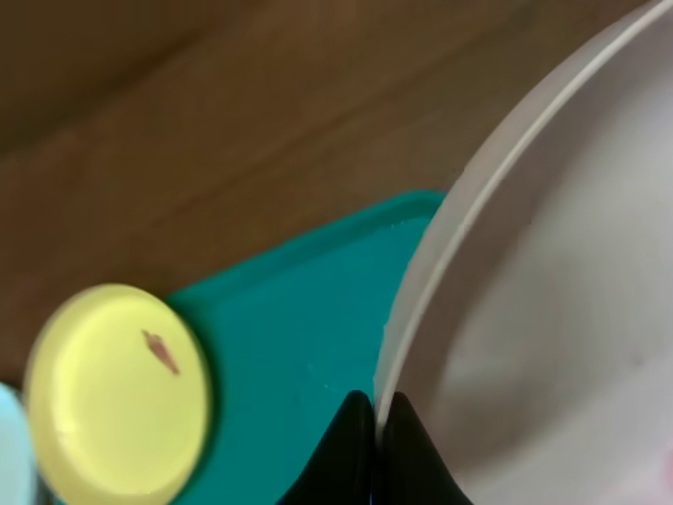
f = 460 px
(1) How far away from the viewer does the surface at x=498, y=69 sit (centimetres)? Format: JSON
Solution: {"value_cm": 32.5}
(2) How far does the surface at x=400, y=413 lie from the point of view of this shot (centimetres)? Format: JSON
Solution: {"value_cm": 8.0}
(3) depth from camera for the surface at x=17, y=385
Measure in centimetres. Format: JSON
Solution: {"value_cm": 48.6}
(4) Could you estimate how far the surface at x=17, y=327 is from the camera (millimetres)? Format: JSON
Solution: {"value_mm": 503}
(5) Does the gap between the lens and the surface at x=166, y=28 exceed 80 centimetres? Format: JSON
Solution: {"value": false}
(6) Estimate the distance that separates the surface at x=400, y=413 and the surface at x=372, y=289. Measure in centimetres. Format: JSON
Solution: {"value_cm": 25.3}
